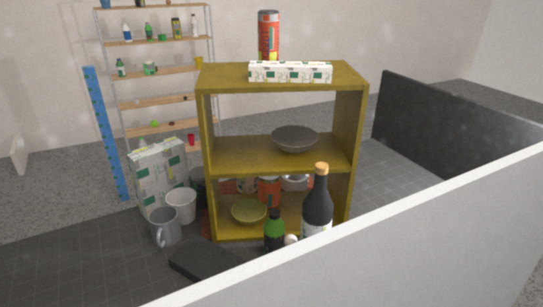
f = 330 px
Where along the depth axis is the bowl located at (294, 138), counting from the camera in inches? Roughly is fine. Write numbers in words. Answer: Thirty-eight inches.
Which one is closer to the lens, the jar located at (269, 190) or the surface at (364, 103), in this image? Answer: The surface at (364, 103).
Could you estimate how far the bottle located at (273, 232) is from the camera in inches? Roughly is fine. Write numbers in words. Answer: Thirty-three inches.
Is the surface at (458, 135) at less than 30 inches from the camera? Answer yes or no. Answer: No.
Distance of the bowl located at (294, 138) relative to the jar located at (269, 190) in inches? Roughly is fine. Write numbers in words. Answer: Seven inches.
